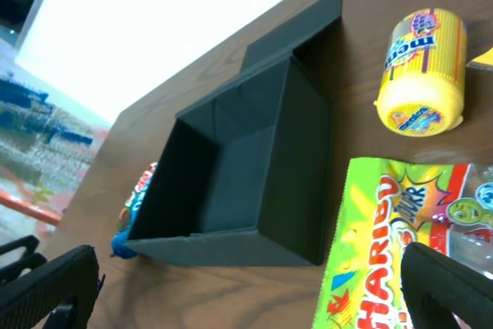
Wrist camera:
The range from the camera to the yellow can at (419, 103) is 21.9 cm.
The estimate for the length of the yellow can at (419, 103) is 10.1 cm.
